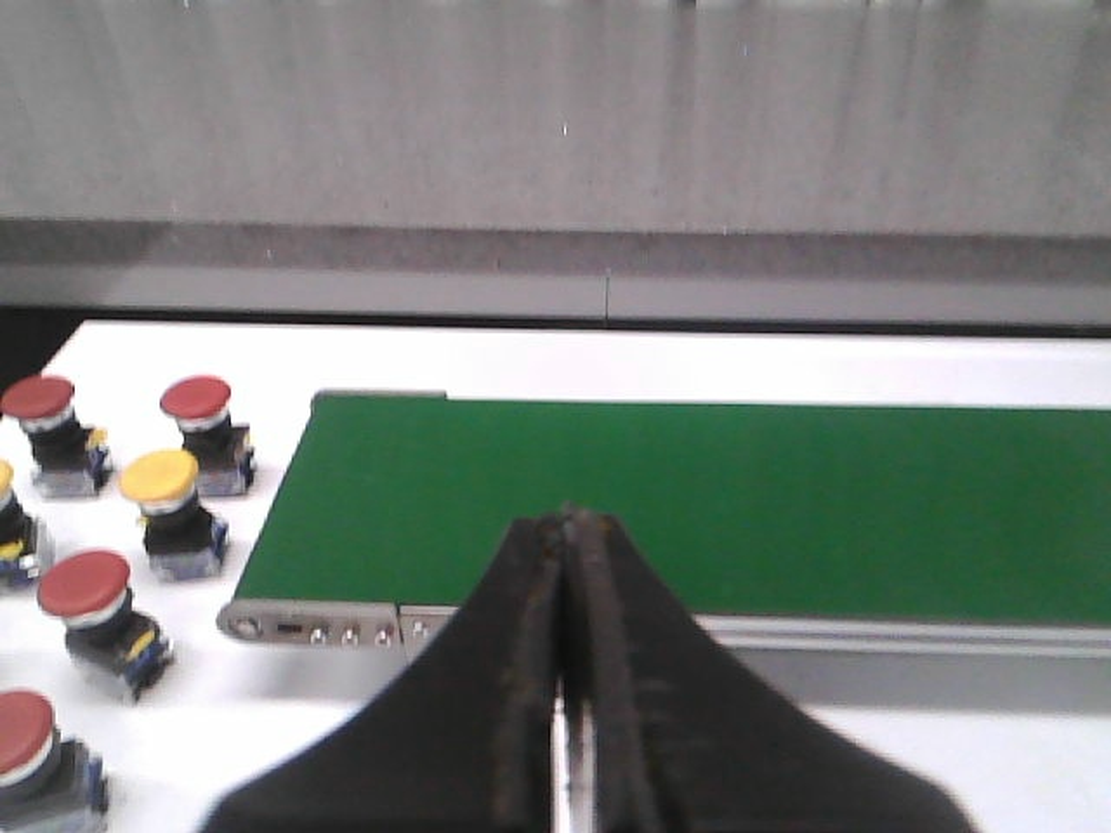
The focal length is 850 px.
[request] How about the yellow button @ (164, 476), does it exceed 8 cm across? Yes or no?
[reply] No
